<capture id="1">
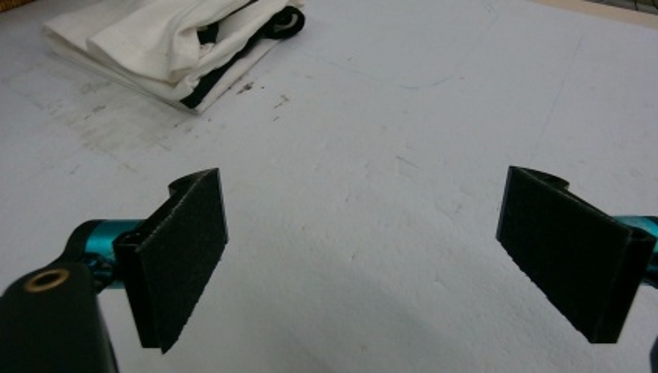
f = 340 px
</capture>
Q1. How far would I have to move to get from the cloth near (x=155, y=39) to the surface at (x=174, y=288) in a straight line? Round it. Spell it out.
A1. twenty-three centimetres

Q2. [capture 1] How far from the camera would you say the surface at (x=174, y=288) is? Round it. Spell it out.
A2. seven centimetres

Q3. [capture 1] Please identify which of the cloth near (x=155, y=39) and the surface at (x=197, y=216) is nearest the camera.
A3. the surface at (x=197, y=216)

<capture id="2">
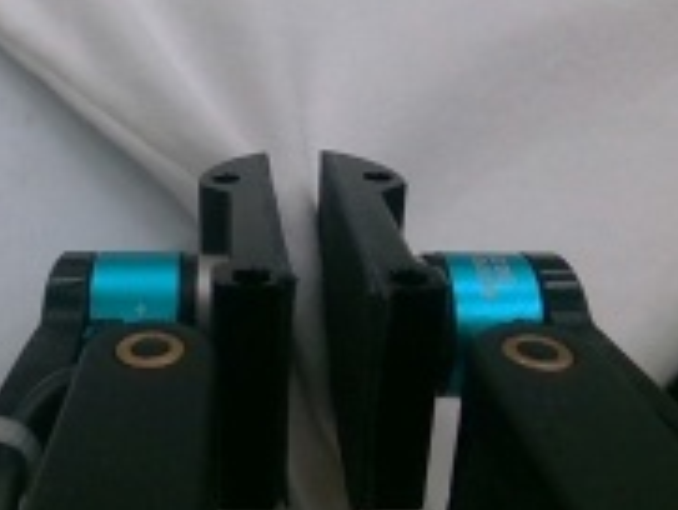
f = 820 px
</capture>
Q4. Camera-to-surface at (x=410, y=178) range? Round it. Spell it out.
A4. twelve centimetres

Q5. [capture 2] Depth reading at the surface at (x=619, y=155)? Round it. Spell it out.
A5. fourteen centimetres

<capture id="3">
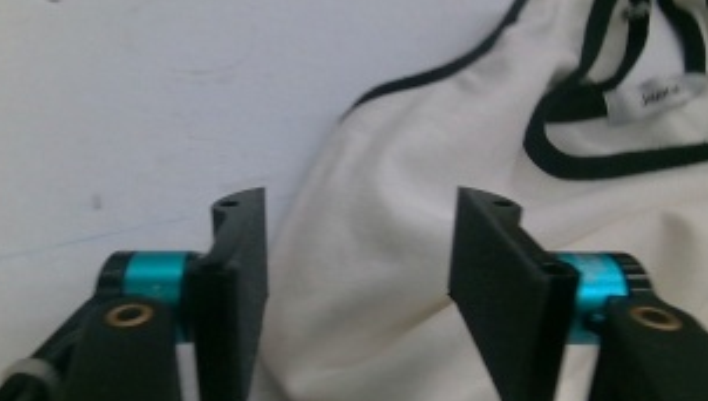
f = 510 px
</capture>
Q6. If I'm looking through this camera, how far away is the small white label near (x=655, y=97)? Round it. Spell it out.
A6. twenty-three centimetres

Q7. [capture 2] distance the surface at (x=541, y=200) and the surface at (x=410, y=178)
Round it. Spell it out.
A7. two centimetres

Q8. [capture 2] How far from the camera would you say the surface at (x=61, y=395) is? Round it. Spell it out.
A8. seven centimetres

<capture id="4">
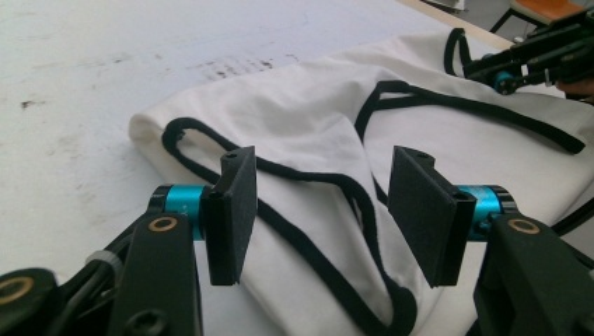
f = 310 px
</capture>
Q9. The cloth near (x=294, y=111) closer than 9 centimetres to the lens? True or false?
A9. false

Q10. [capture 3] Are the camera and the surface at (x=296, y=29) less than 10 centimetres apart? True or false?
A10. false

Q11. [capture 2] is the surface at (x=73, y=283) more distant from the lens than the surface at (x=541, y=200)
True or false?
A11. false

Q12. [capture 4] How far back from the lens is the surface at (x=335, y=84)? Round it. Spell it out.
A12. twenty-three centimetres

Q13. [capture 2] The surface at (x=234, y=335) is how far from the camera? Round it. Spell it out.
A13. eight centimetres

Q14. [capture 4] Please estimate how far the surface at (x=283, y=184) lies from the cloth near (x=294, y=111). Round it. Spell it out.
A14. six centimetres

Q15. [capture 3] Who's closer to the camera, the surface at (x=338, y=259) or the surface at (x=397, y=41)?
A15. the surface at (x=338, y=259)

